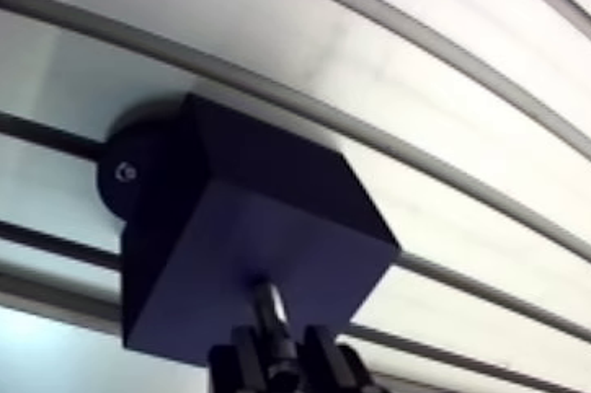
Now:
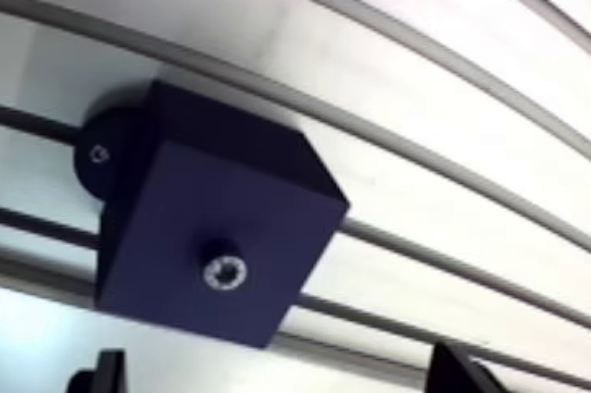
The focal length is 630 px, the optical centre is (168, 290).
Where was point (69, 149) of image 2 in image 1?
[92, 165]
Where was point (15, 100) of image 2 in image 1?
[35, 111]
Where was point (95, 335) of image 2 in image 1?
[115, 361]
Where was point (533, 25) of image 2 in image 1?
[584, 51]
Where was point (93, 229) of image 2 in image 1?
[114, 248]
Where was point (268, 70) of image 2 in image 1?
[314, 90]
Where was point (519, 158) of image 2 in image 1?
[558, 186]
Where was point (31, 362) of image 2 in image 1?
[48, 385]
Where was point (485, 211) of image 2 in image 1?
[519, 237]
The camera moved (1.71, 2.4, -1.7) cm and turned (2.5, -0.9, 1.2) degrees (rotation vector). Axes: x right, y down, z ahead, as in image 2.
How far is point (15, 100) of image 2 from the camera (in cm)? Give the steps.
In image 1: (35, 111)
Lens distortion: too large to triangulate
Estimated depth: about 25.8 cm
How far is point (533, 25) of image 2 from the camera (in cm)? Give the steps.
In image 1: (584, 51)
Lens distortion: too large to triangulate
Estimated depth: about 24.8 cm
